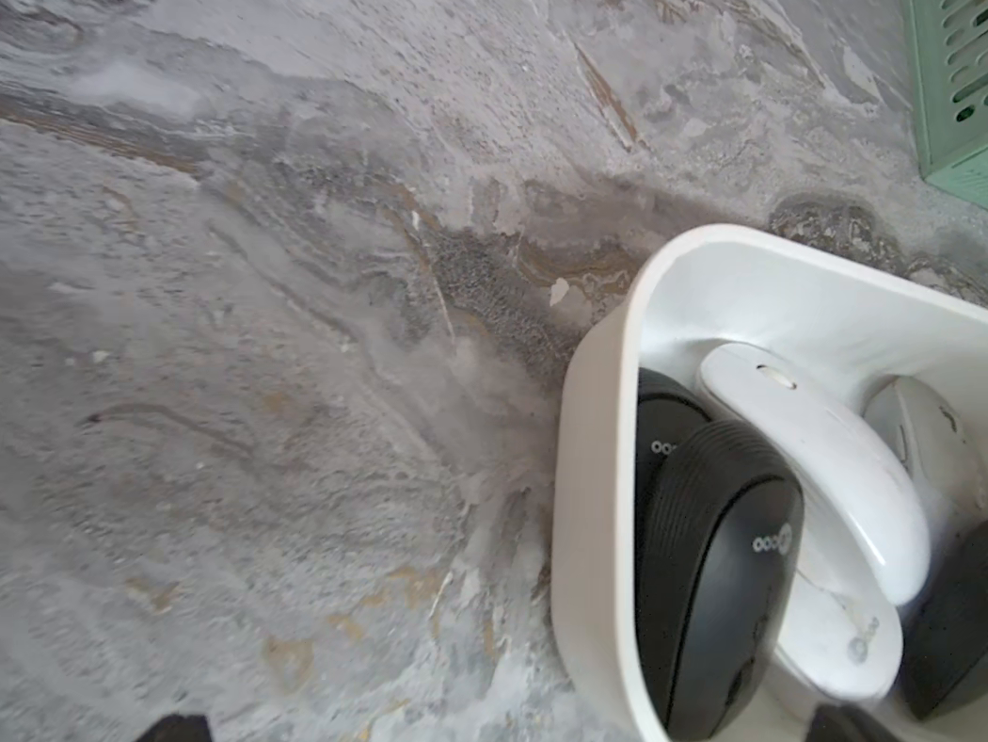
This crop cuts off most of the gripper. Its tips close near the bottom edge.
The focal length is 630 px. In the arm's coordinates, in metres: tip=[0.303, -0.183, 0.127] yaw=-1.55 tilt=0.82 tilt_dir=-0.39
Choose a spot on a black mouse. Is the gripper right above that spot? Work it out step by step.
Black mouse: pixel (716, 568)
Going straight down, the gripper lands at: (365, 642)
Error right in the image ≈ 0.086 m
Error up in the image ≈ 0.021 m
Image right, in the arm's axes = (cos(yaw), sin(yaw)) = (cos(-1.55), sin(-1.55)) = (0.021, -1.000)
Image up, in the arm's axes = (-sin(yaw), cos(yaw)) = (1.000, 0.021)
Move = error right × image right + error up × image up = 0.086 × (0.021, -1.000) + 0.021 × (1.000, 0.021) = (0.023, -0.086) m
Target = tip + move = (0.303, -0.183) + (0.023, -0.086) = (0.326, -0.269) m
Distance to move = √(0.023² + (-0.086)²) = 0.089 m
Lined up (within 0.02 m)? 0.089 ≥ 0.02, so no
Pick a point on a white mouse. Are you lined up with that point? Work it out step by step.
White mouse: pixel (843, 480)
Going straight down, the gripper lands at: (365, 642)
Error right in the image ≈ 0.150 m
Error up in the image ≈ 0.048 m
Image right, in the arm's axes = (cos(yaw), sin(yaw)) = (cos(-1.55), sin(-1.55)) = (0.021, -1.000)
Image up, in the arm's axes = (-sin(yaw), cos(yaw)) = (1.000, 0.021)
Move = error right × image right + error up × image up = 0.150 × (0.021, -1.000) + 0.048 × (1.000, 0.021) = (0.051, -0.149) m
Target = tip + move = (0.303, -0.183) + (0.051, -0.149) = (0.354, -0.332) m
Distance to move = √(0.051² + (-0.149)²) = 0.157 m
Lined up (within 0.02 m)? 0.157 ≥ 0.02, so no
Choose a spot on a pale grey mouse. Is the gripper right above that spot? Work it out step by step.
Pale grey mouse: pixel (932, 431)
Going straight down, the gripper lands at: (365, 642)
Error right in the image ≈ 0.229 m
Error up in the image ≈ 0.072 m
Image right, in the arm's axes = (cos(yaw), sin(yaw)) = (cos(-1.55), sin(-1.55)) = (0.021, -1.000)
Image up, in the arm's axes = (-sin(yaw), cos(yaw)) = (1.000, 0.021)
Move = error right × image right + error up × image up = 0.229 × (0.021, -1.000) + 0.072 × (1.000, 0.021) = (0.077, -0.227) m
Target = tip + move = (0.303, -0.183) + (0.077, -0.227) = (0.380, -0.410) m
Distance to move = √(0.077² + (-0.227)²) = 0.240 m
Lined up (within 0.02 m)? 0.240 ≥ 0.02, so no
